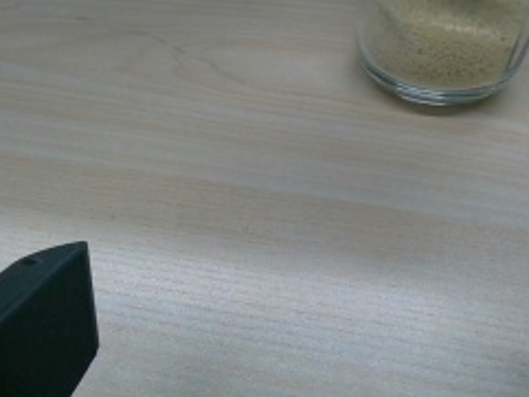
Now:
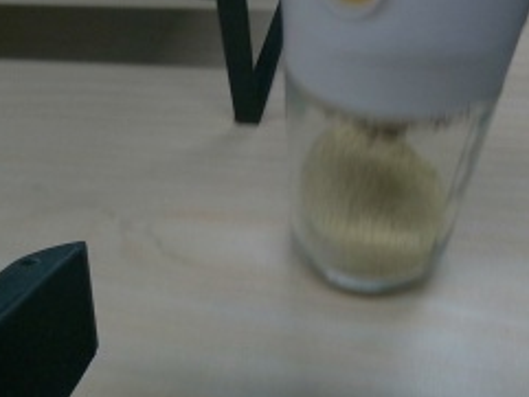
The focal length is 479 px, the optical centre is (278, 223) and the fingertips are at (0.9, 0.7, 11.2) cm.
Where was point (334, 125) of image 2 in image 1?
out of view
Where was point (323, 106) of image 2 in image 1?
out of view
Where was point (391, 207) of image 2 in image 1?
[471, 9]
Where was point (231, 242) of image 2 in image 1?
[290, 66]
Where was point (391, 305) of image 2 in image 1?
[459, 122]
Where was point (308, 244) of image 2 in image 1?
[375, 57]
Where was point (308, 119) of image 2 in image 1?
out of view
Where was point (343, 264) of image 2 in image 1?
[416, 67]
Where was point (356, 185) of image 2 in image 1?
out of view
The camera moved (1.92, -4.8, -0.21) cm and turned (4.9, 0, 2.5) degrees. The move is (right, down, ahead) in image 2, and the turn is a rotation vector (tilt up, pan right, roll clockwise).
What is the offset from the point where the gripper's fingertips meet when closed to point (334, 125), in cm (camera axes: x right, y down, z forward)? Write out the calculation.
In image 1: out of view, so can't triangulate
Depth ~ 12.0 cm
Right of the camera = (x - centre x) * depth / focal length = (334 - 278) * 12.0 / 479 = 1.4 cm
Down from the camera = (y - centre y) * depth / focal length = (125 - 223) * 12.0 / 479 = -2.5 cm
From the fingertips = (right, down, depth) - fingertips = (1.4, -2.5, 12.0) - (0.9, 0.7, 11.2) = (0.5, -3.2, 0.8) cm
Between the fingers? no
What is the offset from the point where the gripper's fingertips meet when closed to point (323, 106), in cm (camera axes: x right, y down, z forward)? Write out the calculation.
In image 1: out of view, so can't triangulate
Depth ~ 11.8 cm
Right of the camera = (x - centre x) * depth / focal length = (323 - 278) * 11.8 / 479 = 1.1 cm
Down from the camera = (y - centre y) * depth / focal length = (106 - 223) * 11.8 / 479 = -2.9 cm
From the fingertips = (right, down, depth) - fingertips = (1.1, -2.9, 11.8) - (0.9, 0.7, 11.2) = (0.2, -3.6, 0.6) cm
Between the fingers? no
